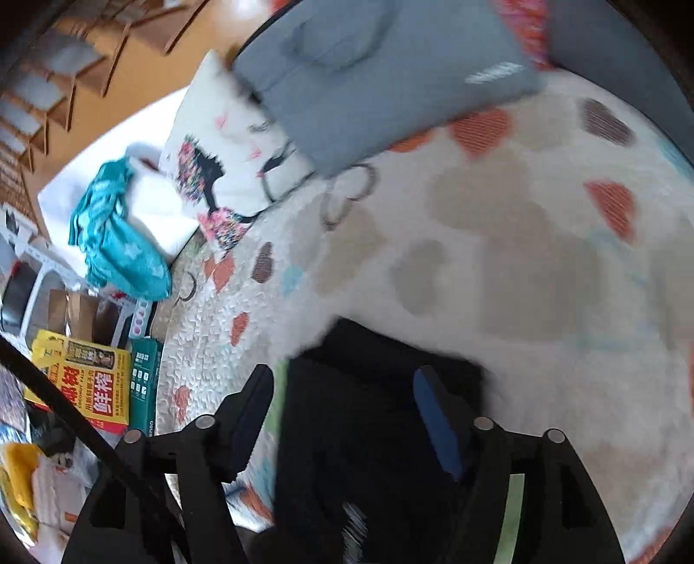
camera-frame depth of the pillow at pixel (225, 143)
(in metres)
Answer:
0.394 metres
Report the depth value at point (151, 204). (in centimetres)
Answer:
59.7 centimetres
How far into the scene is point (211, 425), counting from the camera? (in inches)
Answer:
2.7 inches
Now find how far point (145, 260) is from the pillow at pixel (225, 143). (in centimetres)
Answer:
46.8 centimetres
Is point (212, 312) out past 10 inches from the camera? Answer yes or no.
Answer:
yes
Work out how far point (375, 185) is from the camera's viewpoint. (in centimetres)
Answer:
32.6 centimetres
